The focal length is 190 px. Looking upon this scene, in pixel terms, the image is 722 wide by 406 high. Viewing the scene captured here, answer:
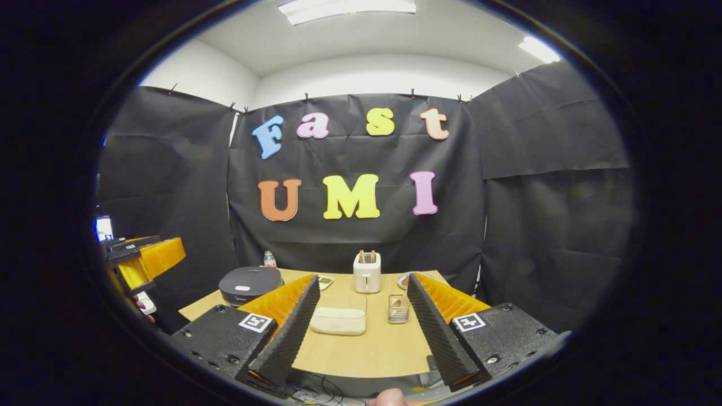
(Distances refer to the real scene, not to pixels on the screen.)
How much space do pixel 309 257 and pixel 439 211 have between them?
0.921m

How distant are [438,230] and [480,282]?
1.936 feet

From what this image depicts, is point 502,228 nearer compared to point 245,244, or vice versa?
point 502,228

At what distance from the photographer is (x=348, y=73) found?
1256mm

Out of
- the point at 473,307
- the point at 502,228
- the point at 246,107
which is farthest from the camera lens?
the point at 246,107

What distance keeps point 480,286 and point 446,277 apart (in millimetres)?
298

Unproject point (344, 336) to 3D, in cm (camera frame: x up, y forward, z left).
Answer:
(-47.6, 44.3, 5.6)

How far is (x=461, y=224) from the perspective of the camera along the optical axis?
1.098 m

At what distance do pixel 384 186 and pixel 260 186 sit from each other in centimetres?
82.9

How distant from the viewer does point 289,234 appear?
43.59 inches

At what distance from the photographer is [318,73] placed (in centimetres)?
124.2

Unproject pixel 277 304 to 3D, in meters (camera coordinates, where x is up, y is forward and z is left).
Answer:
(-0.070, 0.091, 0.054)

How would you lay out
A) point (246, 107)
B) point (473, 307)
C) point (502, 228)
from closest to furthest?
point (473, 307), point (502, 228), point (246, 107)

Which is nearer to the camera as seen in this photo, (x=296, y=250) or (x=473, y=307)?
(x=473, y=307)

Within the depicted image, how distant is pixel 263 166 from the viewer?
108.0 cm

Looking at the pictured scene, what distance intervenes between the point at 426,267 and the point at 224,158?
1614 mm

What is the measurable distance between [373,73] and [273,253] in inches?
75.72

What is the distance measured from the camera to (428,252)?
1.119 meters

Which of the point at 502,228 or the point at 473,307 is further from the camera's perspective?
the point at 502,228

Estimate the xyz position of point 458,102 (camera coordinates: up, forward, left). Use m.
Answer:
(1.021, 1.152, -0.828)

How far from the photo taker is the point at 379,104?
3.831 ft

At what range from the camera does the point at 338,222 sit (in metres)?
1.140

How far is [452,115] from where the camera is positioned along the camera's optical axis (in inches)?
45.11
